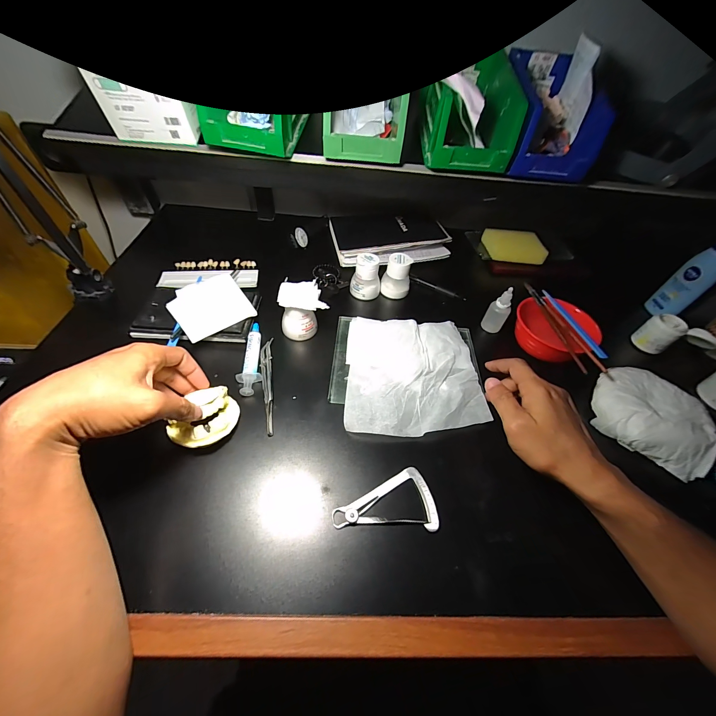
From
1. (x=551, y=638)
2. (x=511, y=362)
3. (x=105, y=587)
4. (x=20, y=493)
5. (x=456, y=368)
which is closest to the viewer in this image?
(x=20, y=493)

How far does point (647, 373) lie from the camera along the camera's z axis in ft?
1.306

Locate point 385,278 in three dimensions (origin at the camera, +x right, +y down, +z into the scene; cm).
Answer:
(4.7, -13.6, 52.0)

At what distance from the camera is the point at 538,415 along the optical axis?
0.959 ft

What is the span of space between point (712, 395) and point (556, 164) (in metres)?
0.371

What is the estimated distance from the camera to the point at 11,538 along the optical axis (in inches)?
7.17

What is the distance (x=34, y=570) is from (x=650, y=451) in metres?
0.551

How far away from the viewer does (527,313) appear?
0.468 meters

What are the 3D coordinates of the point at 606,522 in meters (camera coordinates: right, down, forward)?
(0.218, 0.144, 0.267)

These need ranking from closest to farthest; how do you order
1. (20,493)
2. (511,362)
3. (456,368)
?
(20,493), (511,362), (456,368)

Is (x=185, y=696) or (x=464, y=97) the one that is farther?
(x=185, y=696)

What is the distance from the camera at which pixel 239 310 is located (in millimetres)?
430

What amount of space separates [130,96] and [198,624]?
0.539m

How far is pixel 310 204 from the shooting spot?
674 millimetres

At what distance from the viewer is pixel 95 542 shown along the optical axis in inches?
8.63

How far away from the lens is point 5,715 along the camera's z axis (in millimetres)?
164

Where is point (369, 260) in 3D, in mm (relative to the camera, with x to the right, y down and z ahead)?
(18, -150, 470)

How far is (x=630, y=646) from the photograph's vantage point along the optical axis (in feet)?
0.811

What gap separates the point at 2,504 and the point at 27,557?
3.6 centimetres

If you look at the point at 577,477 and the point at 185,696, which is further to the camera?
the point at 185,696

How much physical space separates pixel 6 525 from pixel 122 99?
1.435ft

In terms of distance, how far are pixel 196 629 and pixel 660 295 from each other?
0.776m

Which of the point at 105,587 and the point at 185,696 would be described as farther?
the point at 185,696
